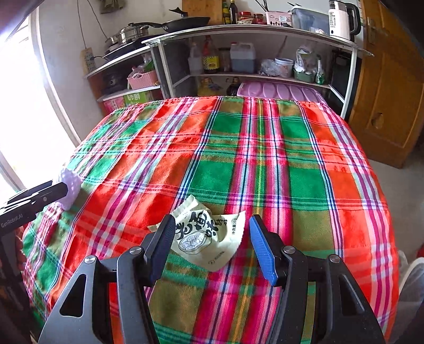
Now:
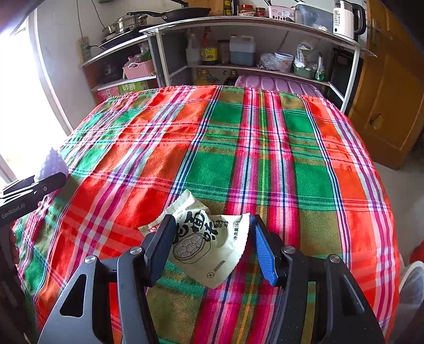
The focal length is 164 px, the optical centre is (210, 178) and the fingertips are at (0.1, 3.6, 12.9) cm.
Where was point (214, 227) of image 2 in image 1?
[215, 224]
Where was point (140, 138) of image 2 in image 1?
[148, 148]
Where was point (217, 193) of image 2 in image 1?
[217, 197]
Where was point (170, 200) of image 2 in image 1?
[176, 203]
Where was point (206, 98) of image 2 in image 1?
[207, 110]
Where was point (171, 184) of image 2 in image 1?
[177, 190]
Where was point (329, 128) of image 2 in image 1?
[325, 132]
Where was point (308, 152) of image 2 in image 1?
[303, 157]
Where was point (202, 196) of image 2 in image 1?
[204, 200]
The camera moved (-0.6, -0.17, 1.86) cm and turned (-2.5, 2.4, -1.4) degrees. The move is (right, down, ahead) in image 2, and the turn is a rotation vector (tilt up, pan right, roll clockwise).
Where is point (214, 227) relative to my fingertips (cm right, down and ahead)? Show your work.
Same point in image 1: (215, 224)
Lens distortion: too large to triangulate
Depth ~ 11.3 cm
Right of the camera = (x - centre x) * depth / focal length = (214 - 210) * 11.3 / 164 = 0.3 cm
Down from the camera = (y - centre y) * depth / focal length = (227 - 178) * 11.3 / 164 = 3.4 cm
From the fingertips = (right, down, depth) - fingertips = (0.3, 3.4, 11.3) - (0.1, 3.6, 12.9) = (0.2, -0.2, -1.6) cm
Is that point where the fingertips would close? yes
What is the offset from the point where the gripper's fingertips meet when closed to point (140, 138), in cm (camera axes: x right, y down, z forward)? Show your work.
Same point in image 1: (148, 148)
Lens distortion: small
With the camera's turn undone = (148, 148) rotated by (2.5, -2.4, 1.4) degrees = (140, 138)
Shift in x = 140 - 140 = 0 px, too small to triangulate
Depth ~ 20.7 cm
Right of the camera ~ -9.8 cm
Down from the camera ~ -5.5 cm
From the fingertips = (right, down, depth) - fingertips = (-9.8, -5.5, 20.7) - (0.1, 3.6, 12.9) = (-9.9, -9.1, 7.8) cm
Is that point where the fingertips would close? no
